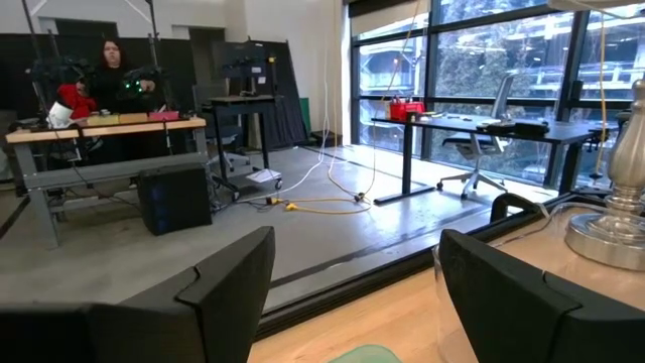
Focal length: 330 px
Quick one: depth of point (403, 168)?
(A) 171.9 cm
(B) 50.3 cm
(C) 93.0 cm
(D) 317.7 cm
D
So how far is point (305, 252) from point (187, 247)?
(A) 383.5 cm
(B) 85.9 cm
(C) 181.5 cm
B
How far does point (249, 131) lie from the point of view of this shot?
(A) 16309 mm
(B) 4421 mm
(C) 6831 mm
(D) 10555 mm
B
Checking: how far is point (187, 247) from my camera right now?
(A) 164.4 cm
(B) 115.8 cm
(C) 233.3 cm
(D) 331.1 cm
C
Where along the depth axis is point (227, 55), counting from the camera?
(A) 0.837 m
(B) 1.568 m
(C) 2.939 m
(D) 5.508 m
C
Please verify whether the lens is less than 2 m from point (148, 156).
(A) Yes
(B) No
B
